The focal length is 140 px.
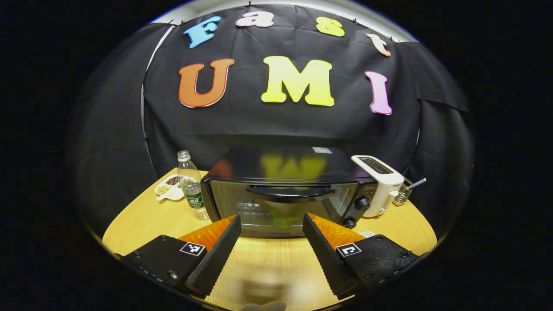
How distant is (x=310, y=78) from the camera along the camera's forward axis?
52.6cm

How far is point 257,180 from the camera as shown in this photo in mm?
205

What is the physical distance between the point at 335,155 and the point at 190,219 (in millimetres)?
437

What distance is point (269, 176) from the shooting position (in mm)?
217

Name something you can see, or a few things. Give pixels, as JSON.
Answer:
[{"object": "round pale wooden worktop", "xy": [142, 216]}, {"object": "clear plastic bottle", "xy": [191, 190]}, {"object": "glass door", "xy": [285, 190]}]

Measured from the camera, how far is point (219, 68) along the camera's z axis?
19.20 inches

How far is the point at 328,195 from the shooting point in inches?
7.56

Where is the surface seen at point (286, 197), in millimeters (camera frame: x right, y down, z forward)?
(15, 61, 185)

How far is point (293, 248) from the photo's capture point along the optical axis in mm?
245

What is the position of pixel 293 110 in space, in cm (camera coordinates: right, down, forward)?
(7.9, -24.2, 56.6)

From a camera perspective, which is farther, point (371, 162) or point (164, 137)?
point (164, 137)

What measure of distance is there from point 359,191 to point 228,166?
9.68 inches

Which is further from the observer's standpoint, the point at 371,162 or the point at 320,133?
the point at 320,133

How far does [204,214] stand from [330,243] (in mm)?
330

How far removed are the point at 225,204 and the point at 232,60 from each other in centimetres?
69.5

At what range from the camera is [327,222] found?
0.389 feet

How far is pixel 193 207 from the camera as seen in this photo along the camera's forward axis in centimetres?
27.9

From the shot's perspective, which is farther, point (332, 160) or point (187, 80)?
point (187, 80)
